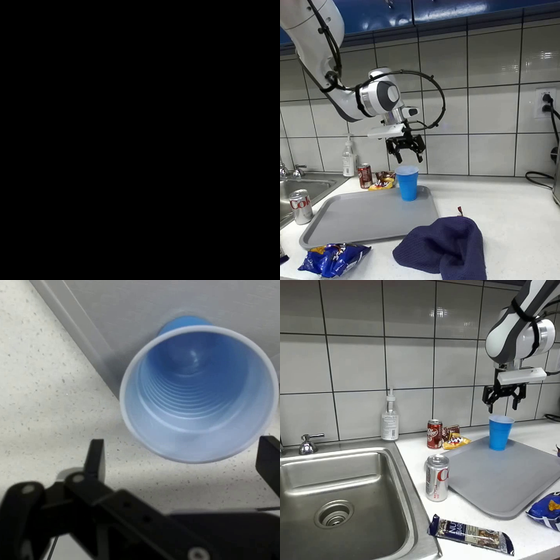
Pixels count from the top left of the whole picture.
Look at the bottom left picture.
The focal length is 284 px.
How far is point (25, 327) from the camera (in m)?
0.285
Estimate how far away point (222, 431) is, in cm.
20.5
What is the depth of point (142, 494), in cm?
38.4
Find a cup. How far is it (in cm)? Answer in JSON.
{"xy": [199, 412], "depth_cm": 23.3}
